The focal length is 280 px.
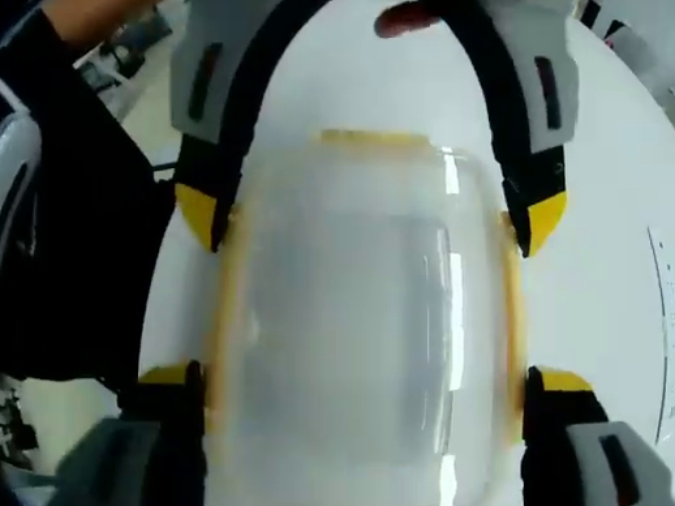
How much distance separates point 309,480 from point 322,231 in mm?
196

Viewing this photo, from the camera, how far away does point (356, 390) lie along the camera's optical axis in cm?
17.3

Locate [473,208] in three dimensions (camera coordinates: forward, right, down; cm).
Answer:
(21.6, 11.8, -3.9)

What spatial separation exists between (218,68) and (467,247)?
0.673 ft

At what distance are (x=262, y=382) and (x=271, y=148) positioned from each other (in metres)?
0.22

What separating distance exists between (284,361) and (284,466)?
8.3 centimetres

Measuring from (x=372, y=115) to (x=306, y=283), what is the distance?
190 millimetres

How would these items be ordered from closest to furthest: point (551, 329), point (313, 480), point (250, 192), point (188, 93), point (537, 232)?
point (188, 93) < point (537, 232) < point (313, 480) < point (551, 329) < point (250, 192)

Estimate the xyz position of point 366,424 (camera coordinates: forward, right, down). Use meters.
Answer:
(0.163, 0.018, 0.119)

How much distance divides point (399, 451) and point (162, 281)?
242 mm

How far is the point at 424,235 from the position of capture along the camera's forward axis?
210 mm

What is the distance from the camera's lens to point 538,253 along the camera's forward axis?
7.65 inches

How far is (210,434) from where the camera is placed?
0.17 metres

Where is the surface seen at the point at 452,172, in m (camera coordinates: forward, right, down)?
(0.231, 0.106, -0.075)

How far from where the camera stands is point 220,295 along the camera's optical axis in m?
0.21

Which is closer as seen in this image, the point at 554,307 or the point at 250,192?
the point at 554,307

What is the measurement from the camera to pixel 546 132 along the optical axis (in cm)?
6.5

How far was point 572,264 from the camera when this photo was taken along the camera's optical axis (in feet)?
0.61

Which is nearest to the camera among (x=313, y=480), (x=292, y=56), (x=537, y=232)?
(x=537, y=232)

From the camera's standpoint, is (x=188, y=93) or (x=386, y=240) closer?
(x=188, y=93)

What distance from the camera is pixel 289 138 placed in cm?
26.2

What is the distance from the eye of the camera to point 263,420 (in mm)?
168

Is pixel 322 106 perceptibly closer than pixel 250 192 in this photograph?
No
